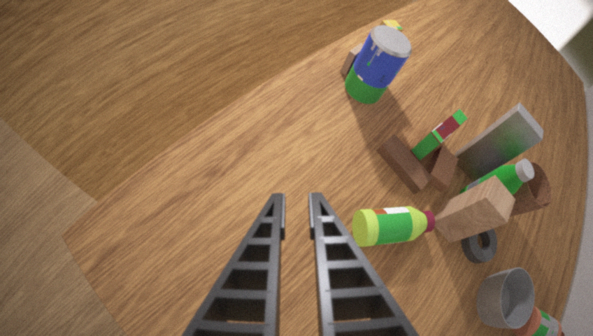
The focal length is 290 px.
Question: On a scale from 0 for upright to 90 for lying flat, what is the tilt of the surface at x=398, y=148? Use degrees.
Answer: 90 degrees

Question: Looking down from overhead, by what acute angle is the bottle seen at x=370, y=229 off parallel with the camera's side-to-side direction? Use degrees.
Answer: 5 degrees

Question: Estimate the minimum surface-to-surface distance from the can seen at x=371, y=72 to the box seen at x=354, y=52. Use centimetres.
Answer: 0.6 cm

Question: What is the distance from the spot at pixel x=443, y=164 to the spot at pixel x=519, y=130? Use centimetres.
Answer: 13.5 cm

